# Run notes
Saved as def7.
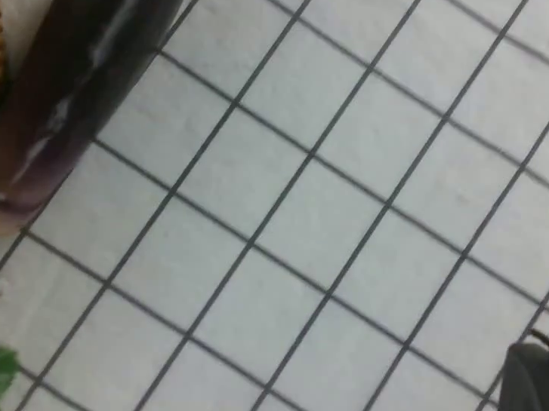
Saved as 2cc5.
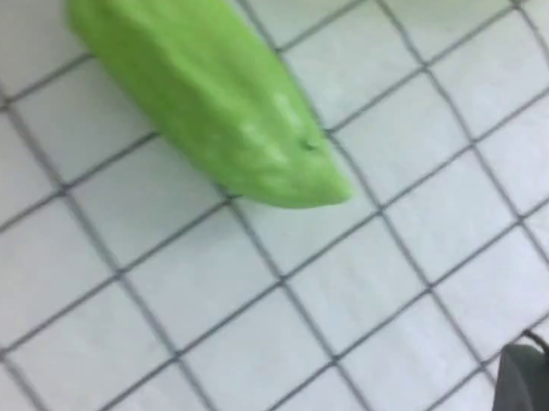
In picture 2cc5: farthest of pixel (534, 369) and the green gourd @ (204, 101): The green gourd @ (204, 101)
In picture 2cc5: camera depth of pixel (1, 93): 27.7 centimetres
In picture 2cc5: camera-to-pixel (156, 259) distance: 27.4 centimetres
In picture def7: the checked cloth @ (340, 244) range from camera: 29.0 centimetres
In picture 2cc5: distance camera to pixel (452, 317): 28.7 centimetres
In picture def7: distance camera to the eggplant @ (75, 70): 26.1 centimetres
